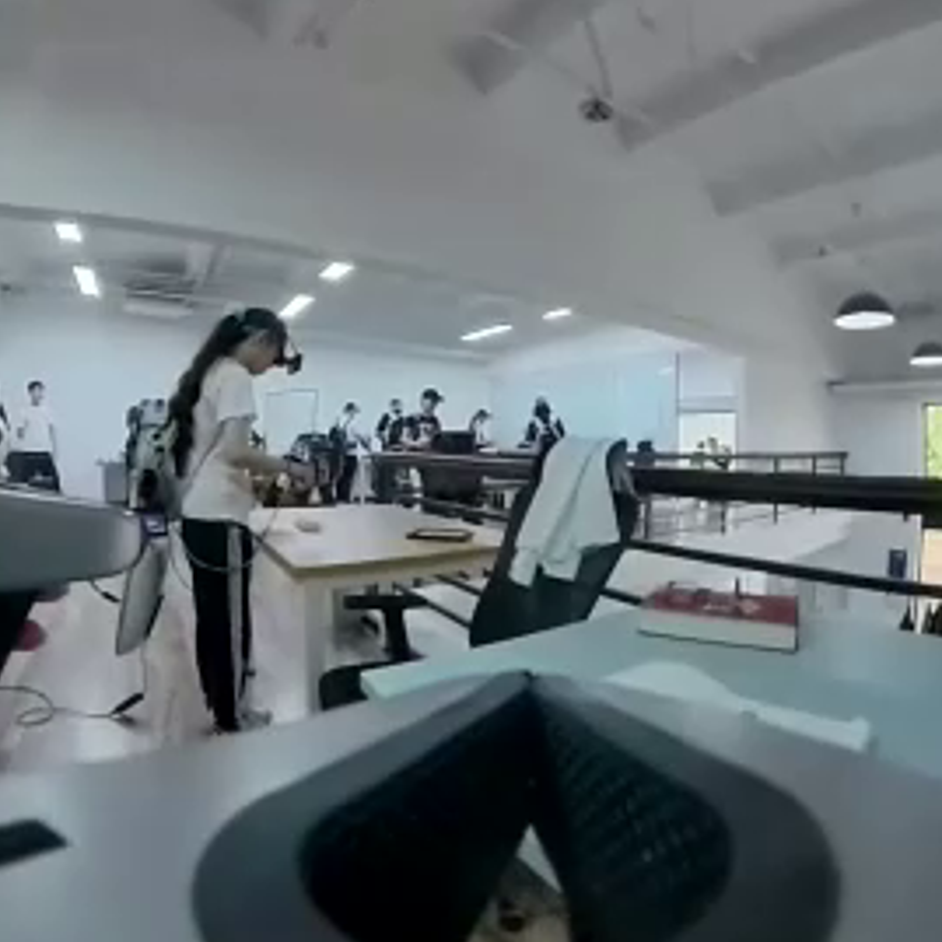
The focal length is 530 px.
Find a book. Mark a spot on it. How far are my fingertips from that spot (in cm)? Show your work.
Where the fingertips would meet: at (516, 670), depth ≈ 10.7 cm
Book: at (677, 611), depth ≈ 87.8 cm
Ahead = object depth - fingertip depth = 87.8 - 10.7 = 77.1 cm
Right of the fingertips ≈ 23.0 cm
Down from the fingertips ≈ 27.8 cm
Distance = sqrt(ahead^2 + right^2 + down^2) = sqrt(77.1^2 + 23.0^2 + 27.8^2) = 85.1 cm
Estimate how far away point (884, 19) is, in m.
2.518
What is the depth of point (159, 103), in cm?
216.0
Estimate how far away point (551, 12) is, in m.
2.672
